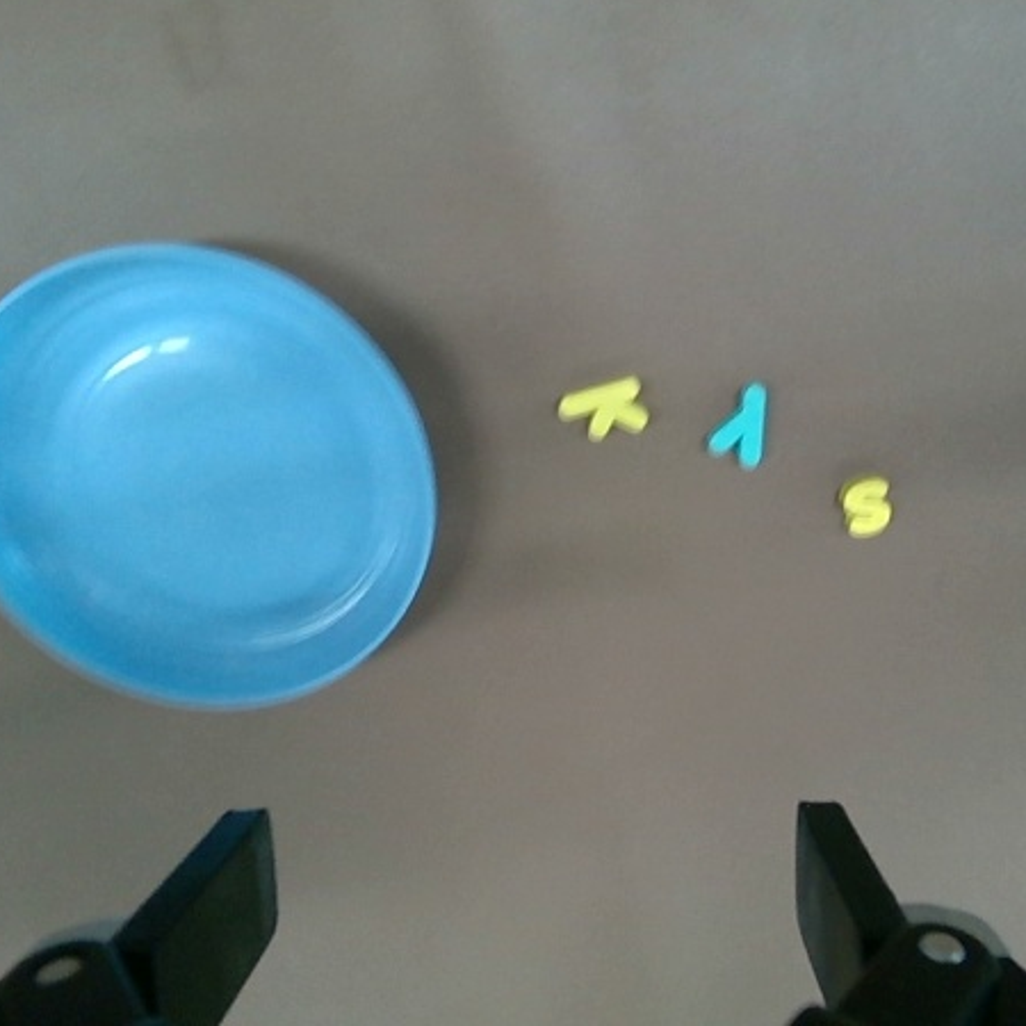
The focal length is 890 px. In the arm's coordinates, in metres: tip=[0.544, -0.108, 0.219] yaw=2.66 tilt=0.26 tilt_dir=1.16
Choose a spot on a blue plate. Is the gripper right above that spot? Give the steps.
Blue plate: pixel (185, 457)
Spot straight below the gripper: (559, 450)
Offset right in the picture ≈ -0.158 m
Offset up in the picture ≈ 0.003 m
Picture right, in the arm's axes = (cos(yaw), sin(yaw)) = (cos(2.66), sin(2.66)) = (-0.886, 0.463)
Picture up, in the arm's axes = (-sin(yaw), cos(yaw)) = (-0.463, -0.886)
Move = offset right · picture right + offset up · picture up = -0.158 · (-0.886, 0.463) + 0.003 · (-0.463, -0.886) = (0.139, -0.076) m
Goal = tip + move = (0.544, -0.108) + (0.139, -0.076) = (0.683, -0.184) m
Length of the move = √(0.139² + (-0.076)²) = 0.158 m
Lined up (within 0.02 m)? 0.158 ≥ 0.02, so no
